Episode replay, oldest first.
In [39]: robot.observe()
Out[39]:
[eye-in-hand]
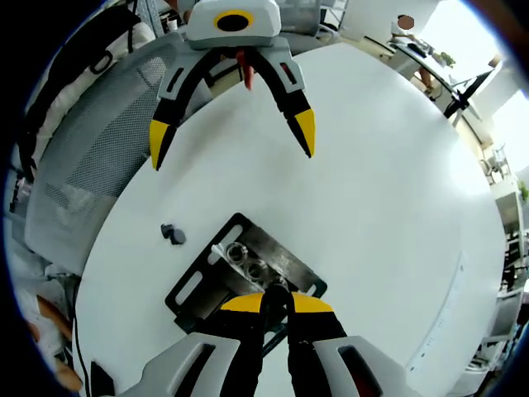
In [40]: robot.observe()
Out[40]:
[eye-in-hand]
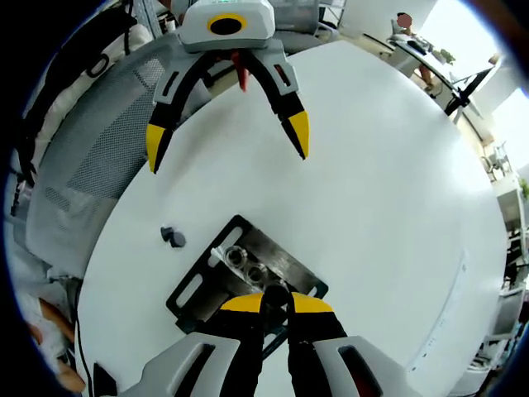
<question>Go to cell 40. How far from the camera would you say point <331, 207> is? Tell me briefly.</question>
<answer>Depth: 20.9 cm.</answer>
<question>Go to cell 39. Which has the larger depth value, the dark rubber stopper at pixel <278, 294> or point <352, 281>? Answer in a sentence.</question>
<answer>Point <352, 281> is the more distant one.</answer>
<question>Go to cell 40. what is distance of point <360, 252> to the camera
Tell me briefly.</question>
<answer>Roughly 19.7 cm.</answer>
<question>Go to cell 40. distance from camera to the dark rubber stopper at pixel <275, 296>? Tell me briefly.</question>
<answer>Looks like 11.7 cm.</answer>
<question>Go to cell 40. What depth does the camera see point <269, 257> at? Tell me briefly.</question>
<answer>Roughly 15.1 cm from the viewpoint.</answer>
